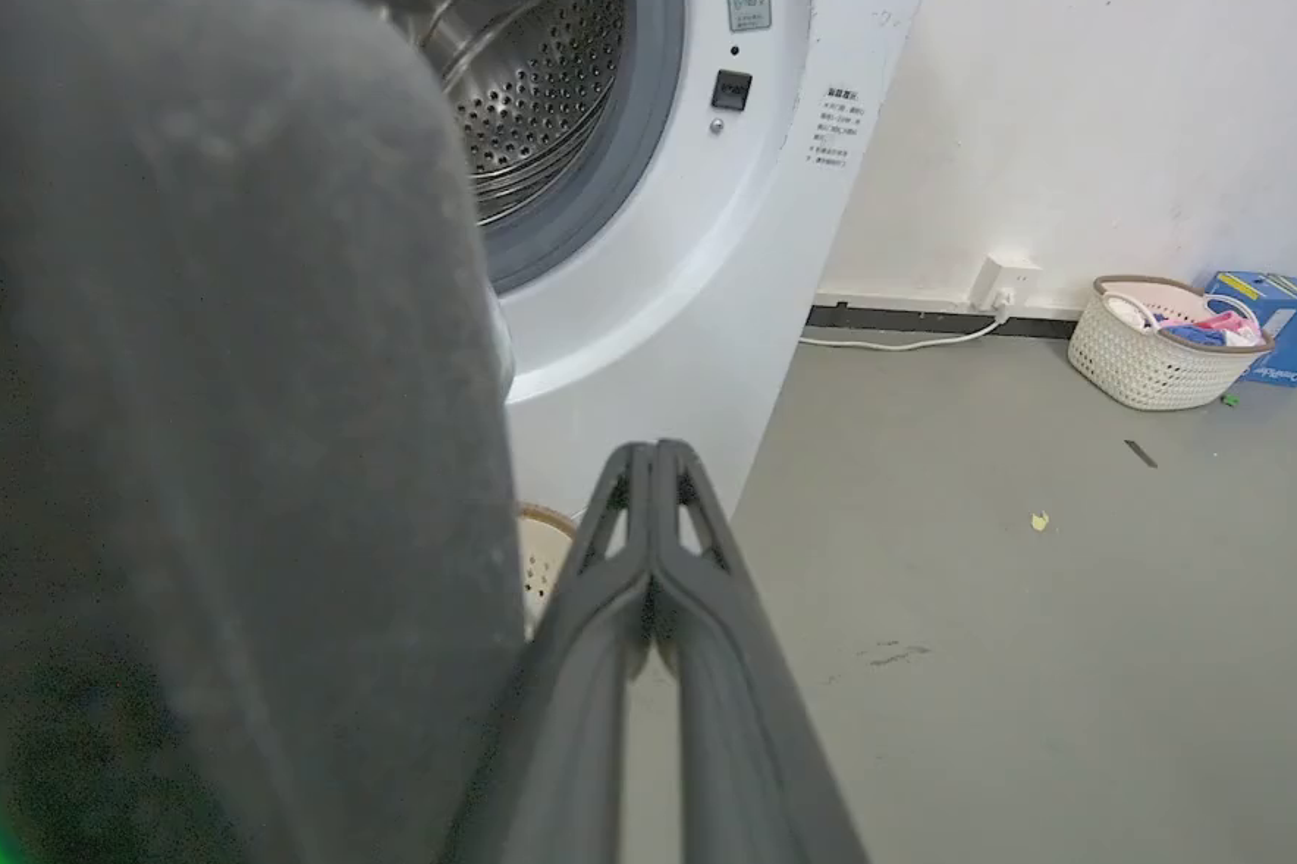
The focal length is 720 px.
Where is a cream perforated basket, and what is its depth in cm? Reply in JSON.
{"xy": [1162, 371], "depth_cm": 118.6}
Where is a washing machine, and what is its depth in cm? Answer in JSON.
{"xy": [659, 46], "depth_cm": 40.8}
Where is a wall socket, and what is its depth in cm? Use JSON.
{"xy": [1005, 280], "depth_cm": 123.2}
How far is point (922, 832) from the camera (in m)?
0.595
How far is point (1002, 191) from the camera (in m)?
1.154
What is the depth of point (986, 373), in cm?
123.6
